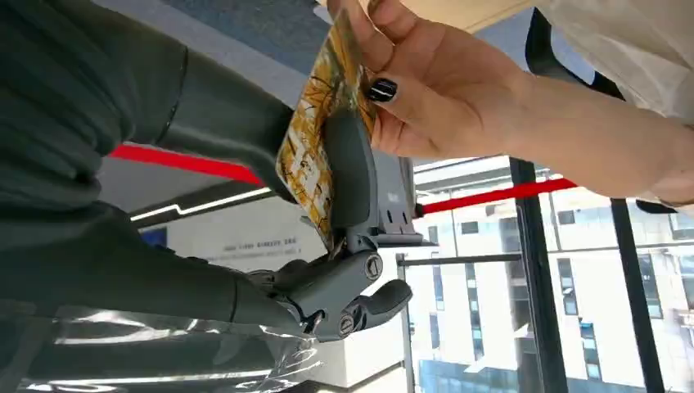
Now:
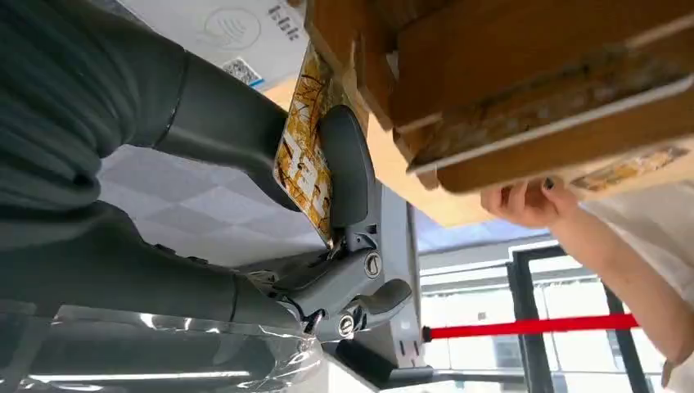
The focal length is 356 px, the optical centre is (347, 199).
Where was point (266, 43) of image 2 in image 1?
out of view
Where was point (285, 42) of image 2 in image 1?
out of view
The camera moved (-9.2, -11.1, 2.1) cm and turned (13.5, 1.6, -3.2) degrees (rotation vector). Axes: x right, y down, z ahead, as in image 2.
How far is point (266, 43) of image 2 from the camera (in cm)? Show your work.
In image 1: out of view, so can't triangulate
Depth by eye: about 21.7 cm
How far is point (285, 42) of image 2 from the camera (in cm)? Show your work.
In image 1: out of view, so can't triangulate
Depth by eye: about 21.7 cm
